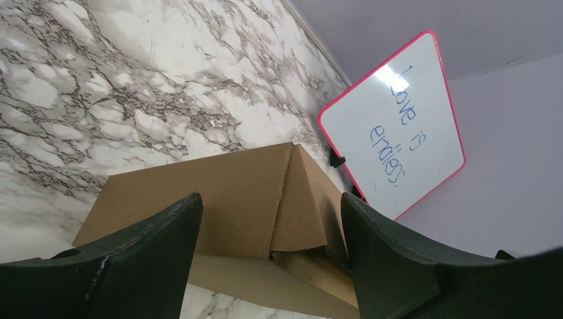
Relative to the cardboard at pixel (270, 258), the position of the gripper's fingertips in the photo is higher.
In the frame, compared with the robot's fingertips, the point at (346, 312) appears lower.
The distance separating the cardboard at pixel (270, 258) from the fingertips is 3.4 centimeters.
